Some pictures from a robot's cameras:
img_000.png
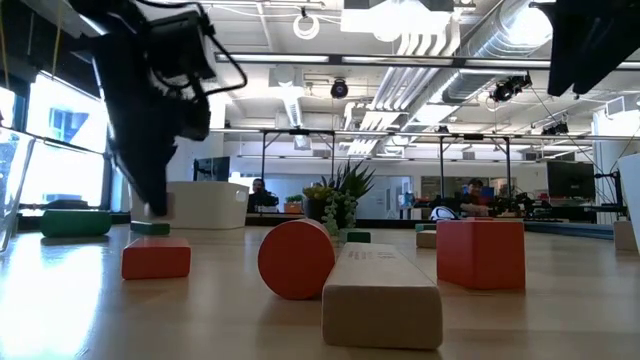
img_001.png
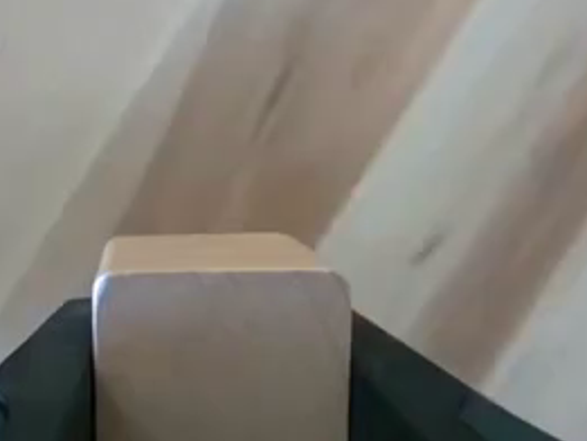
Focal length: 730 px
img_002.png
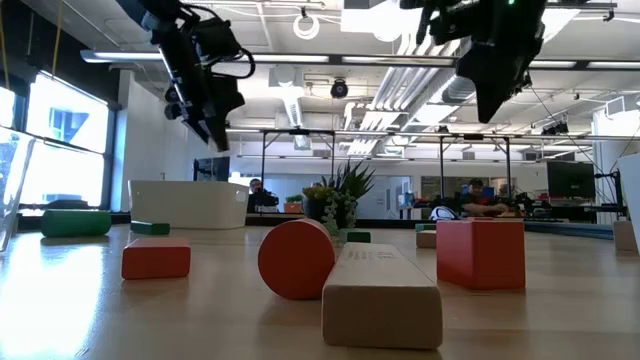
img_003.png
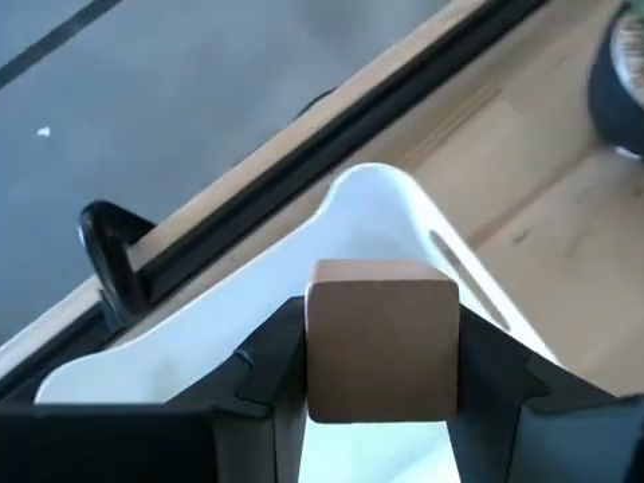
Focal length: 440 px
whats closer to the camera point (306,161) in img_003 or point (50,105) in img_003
Point (306,161) in img_003
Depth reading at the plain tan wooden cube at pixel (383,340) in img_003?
8.3 cm
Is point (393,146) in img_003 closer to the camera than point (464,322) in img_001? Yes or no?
No
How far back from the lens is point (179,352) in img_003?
25.8 cm
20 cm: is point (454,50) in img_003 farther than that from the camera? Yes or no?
Yes
